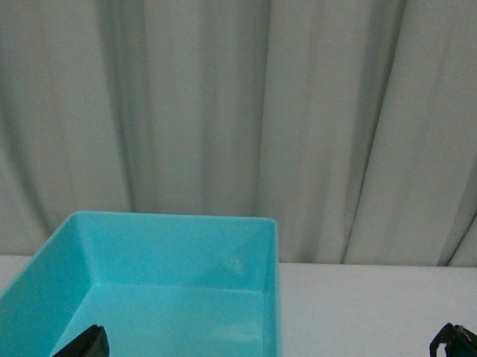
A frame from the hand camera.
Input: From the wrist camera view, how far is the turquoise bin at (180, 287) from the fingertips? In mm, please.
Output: approximately 434 millimetres
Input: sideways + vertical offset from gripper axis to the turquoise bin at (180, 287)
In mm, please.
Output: 73 millimetres to the left, 246 millimetres down
